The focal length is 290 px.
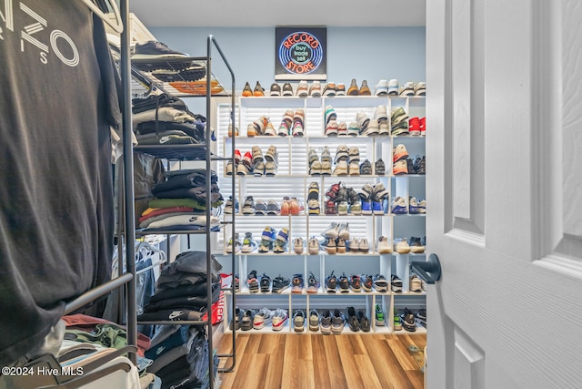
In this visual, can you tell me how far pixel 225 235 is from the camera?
262cm

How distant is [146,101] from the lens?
4.99ft

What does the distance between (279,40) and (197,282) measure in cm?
246

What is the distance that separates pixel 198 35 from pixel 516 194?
324 centimetres

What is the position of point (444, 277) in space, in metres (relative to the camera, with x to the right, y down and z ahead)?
(0.34, 0.18, 0.63)

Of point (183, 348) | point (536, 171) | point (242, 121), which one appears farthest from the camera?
point (242, 121)

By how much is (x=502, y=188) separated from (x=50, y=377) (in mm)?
755

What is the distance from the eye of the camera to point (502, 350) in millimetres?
423

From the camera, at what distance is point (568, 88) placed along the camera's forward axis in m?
0.32

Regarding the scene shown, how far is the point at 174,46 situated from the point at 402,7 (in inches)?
87.8

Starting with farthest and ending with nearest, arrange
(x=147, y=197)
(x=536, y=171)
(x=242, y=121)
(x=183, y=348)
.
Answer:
(x=242, y=121)
(x=147, y=197)
(x=183, y=348)
(x=536, y=171)

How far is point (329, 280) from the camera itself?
2.57 metres

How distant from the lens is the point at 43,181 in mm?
491

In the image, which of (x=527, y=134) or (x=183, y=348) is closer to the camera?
(x=527, y=134)

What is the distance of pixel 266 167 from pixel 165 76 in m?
1.14

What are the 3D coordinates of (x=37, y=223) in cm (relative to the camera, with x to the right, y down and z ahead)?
(-41, 5, 46)

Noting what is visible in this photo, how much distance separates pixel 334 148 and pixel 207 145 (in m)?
1.71

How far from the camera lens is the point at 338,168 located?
260 cm

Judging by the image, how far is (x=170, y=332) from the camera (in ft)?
4.83

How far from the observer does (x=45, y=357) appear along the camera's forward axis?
0.45 metres

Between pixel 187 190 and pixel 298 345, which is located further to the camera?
pixel 298 345

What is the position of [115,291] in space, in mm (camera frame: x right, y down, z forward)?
(-922, 508, 1501)
